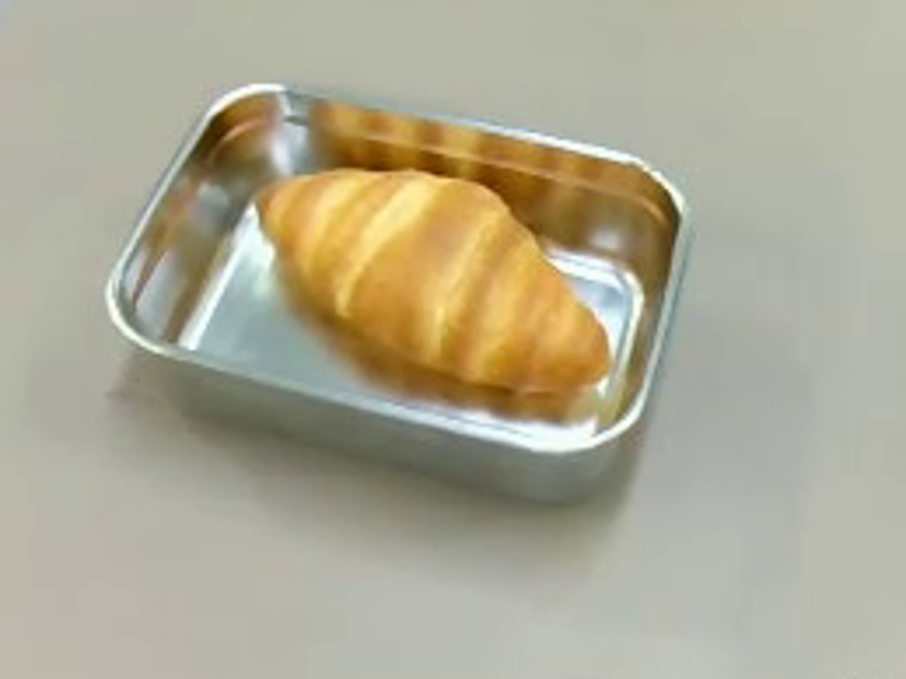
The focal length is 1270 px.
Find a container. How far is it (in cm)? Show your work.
Pixel: (201, 295)
Endpoints: (354, 450), (437, 117)
Apparent span = sqrt((437 - 354)^2 + (450 - 117)^2) = 343 px
Physical span: about 12.9 cm
Distance = focal length * physical span / apparent span = 1270 * 12.9 / 343 = 47.8 cm
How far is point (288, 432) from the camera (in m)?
0.449
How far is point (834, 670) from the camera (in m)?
0.405
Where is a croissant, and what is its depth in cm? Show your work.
Pixel: (418, 260)
Endpoints: (260, 207), (602, 331)
Apparent span = sqrt((602 - 260)^2 + (331 - 207)^2) = 364 px
Physical span: about 13.6 cm
Distance = focal length * physical span / apparent span = 1270 * 13.6 / 364 = 47.5 cm
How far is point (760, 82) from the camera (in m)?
0.553
